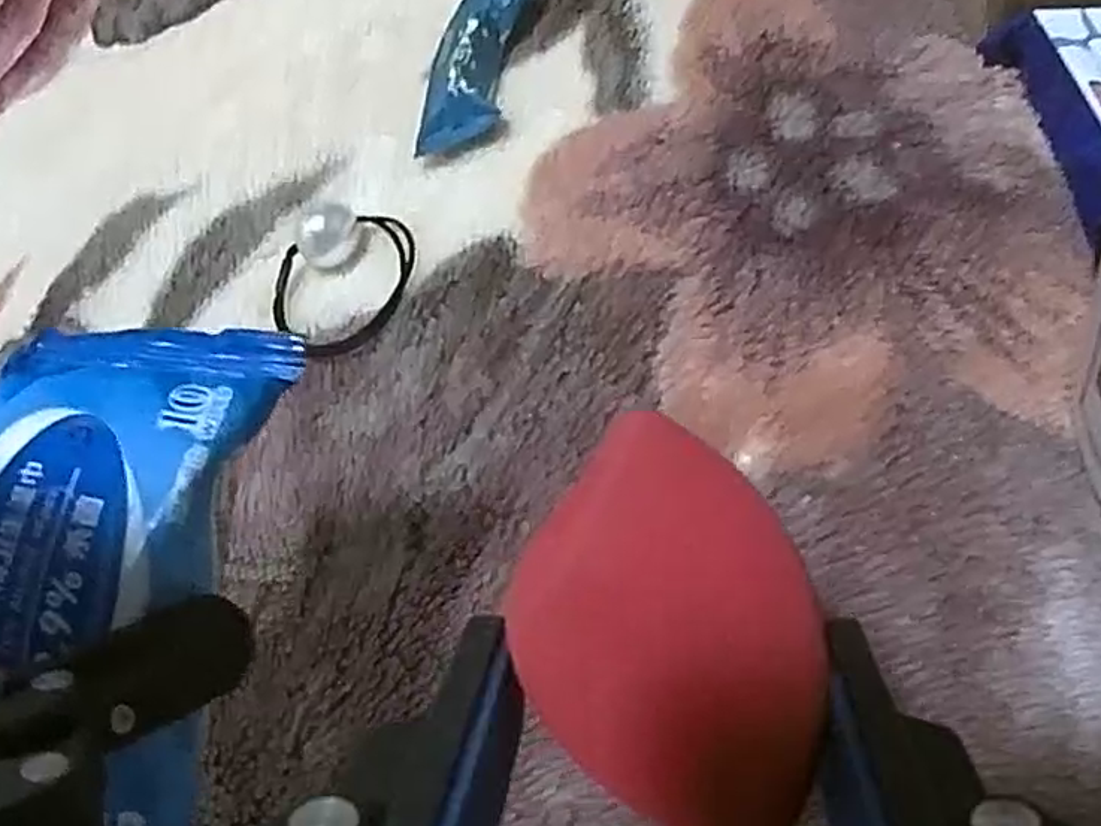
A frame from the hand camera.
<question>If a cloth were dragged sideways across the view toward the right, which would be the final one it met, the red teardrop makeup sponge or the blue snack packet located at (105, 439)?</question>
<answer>the red teardrop makeup sponge</answer>
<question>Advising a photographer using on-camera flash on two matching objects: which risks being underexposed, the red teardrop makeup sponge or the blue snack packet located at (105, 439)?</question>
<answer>the blue snack packet</answer>
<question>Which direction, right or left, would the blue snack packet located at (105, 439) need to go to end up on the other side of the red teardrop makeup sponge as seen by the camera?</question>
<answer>right</answer>
